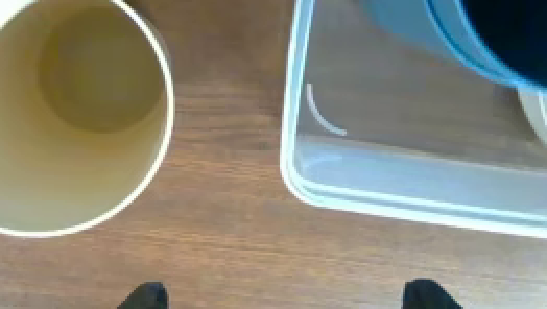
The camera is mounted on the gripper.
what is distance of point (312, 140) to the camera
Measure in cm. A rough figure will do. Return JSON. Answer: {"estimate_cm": 41}
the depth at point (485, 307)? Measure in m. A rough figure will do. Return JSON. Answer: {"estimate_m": 0.44}
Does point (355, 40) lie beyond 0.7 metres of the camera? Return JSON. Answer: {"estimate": false}
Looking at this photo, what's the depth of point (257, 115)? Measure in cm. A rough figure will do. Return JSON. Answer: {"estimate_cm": 40}
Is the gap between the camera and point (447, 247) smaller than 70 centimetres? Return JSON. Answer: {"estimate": true}
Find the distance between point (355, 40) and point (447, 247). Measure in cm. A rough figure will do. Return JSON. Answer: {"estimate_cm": 14}
